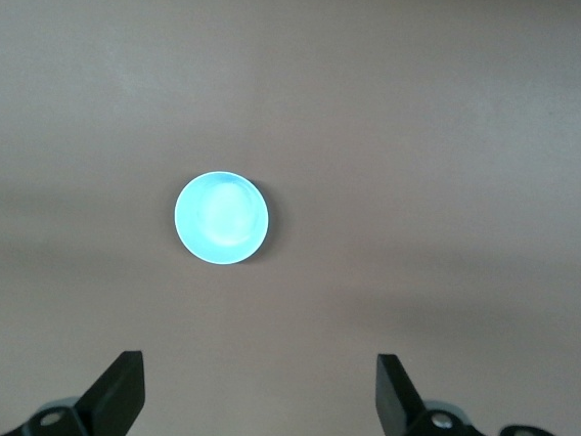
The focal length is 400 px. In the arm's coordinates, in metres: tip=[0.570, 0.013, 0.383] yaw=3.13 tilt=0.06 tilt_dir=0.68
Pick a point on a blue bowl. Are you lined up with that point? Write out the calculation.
Blue bowl: at (223, 217)
Going straight down, the gripper lands at: (291, 219)
Offset right in the picture ≈ -0.092 m
Offset up in the picture ≈ 0.005 m
Picture right, in the arm's axes = (cos(yaw), sin(yaw)) = (cos(3.13), sin(3.13)) = (-1.000, 0.012)
Picture up, in the arm's axes = (-sin(yaw), cos(yaw)) = (-0.012, -1.000)
Move = offset right × picture right + offset up × picture up = -0.092 × (-1.000, 0.012) + 0.005 × (-0.012, -1.000) = (0.092, -0.006) m
New position = tip + move = (0.570, 0.013) + (0.092, -0.006) = (0.662, 0.007) m
Length of the move = √(0.092² + (-0.006)²) = 0.092 m
Lined up (within 0.02 m)? 0.092 ≥ 0.02, so no
